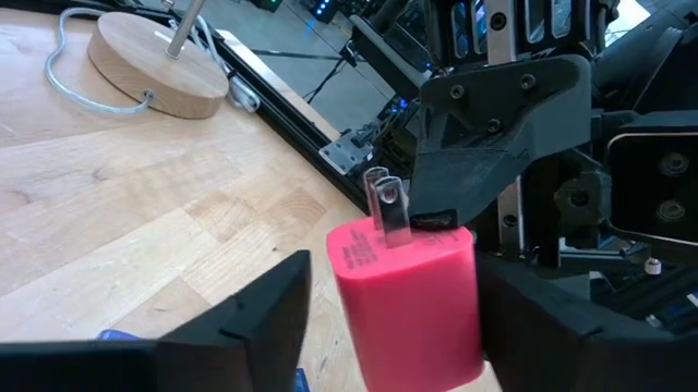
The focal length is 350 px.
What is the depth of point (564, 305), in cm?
6.8
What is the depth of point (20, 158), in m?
0.236
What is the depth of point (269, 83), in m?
0.591
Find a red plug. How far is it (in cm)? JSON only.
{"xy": [404, 270], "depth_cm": 7.9}
